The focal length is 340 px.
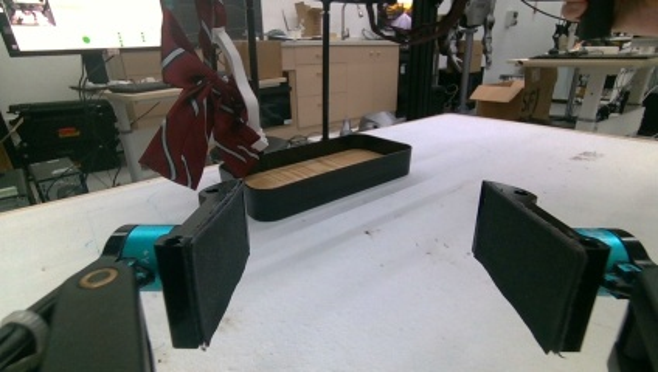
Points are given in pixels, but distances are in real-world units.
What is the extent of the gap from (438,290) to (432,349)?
46 millimetres

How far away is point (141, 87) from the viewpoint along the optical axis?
1.340 meters

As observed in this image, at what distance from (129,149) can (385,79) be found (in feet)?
8.614

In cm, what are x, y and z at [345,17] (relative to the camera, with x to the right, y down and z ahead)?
(15.7, -167.1, 333.0)

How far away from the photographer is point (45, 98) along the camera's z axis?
2442 millimetres

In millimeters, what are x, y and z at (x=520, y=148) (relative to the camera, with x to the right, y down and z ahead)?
(272, -54, 477)

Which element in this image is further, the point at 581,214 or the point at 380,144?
the point at 380,144

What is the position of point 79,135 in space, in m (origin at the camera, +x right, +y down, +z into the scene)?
(-1.744, -0.353, 2.335)

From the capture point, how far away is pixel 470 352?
6.30 inches

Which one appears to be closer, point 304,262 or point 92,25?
point 304,262

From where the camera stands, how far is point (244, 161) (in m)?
0.312

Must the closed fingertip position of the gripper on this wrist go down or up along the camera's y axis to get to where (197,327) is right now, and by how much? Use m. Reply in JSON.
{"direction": "down", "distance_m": 0.021}

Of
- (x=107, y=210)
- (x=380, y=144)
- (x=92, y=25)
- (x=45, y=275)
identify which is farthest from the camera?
(x=92, y=25)

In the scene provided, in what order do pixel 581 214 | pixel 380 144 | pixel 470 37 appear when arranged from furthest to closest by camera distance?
pixel 470 37, pixel 380 144, pixel 581 214

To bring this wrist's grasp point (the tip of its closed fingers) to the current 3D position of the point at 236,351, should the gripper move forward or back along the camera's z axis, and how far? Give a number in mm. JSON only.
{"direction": "forward", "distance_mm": 51}

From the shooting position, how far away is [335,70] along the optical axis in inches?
122.72

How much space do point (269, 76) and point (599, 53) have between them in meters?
1.903

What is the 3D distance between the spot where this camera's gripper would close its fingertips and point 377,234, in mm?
156

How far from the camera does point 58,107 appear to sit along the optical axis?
2.231 m

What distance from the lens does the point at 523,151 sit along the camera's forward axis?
1.514 ft

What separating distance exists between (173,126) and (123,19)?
1575mm

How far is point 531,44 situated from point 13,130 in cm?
461.1

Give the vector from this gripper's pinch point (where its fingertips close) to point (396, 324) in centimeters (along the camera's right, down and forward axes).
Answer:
(2.6, 6.6, 6.5)

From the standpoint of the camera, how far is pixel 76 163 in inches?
93.84

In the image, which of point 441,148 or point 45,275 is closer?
point 45,275

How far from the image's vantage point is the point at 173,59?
23.5 centimetres

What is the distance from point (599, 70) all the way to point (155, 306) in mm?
2155
